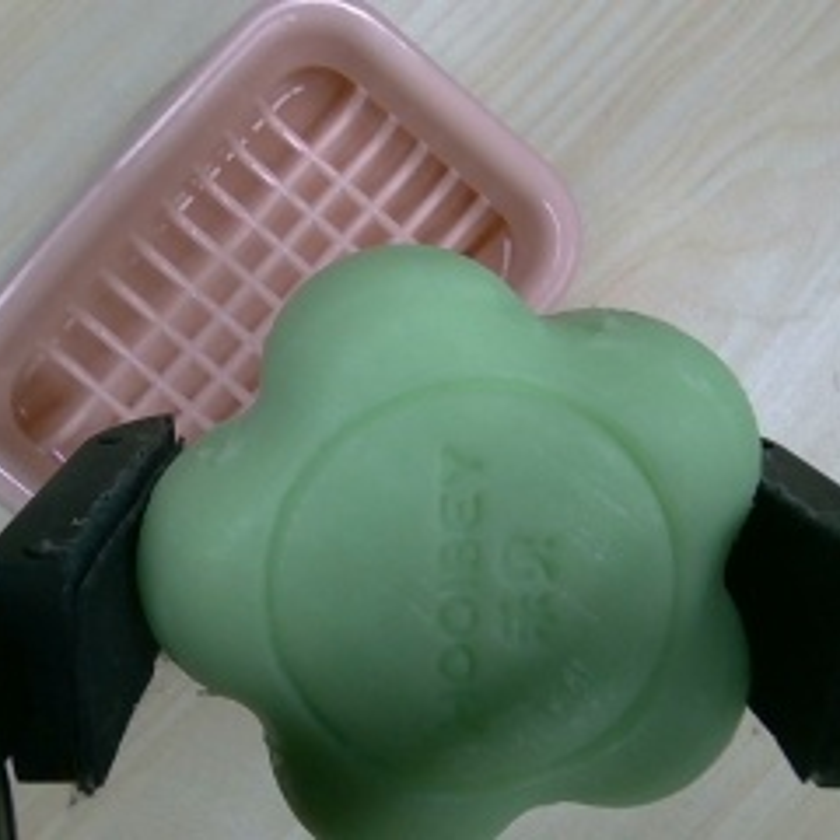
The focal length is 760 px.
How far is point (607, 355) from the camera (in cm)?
7.3
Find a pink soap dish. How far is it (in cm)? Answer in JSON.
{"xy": [253, 264], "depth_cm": 17.5}
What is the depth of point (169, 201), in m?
0.170
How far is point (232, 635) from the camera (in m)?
0.074
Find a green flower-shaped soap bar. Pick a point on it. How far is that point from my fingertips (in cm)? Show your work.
Where the fingertips would meet: pixel (422, 470), depth ≈ 11.4 cm
Green flower-shaped soap bar: pixel (449, 561), depth ≈ 7.1 cm
Forward = object depth - fingertip depth = 7.1 - 11.4 = -4.3 cm
Right of the fingertips ≈ -0.1 cm
Down from the fingertips ≈ 0.6 cm
Total distance = sqrt(forward^2 + right^2 + down^2) = sqrt((-4.3)^2 + (-0.1)^2 + 0.6^2) = 4.3 cm
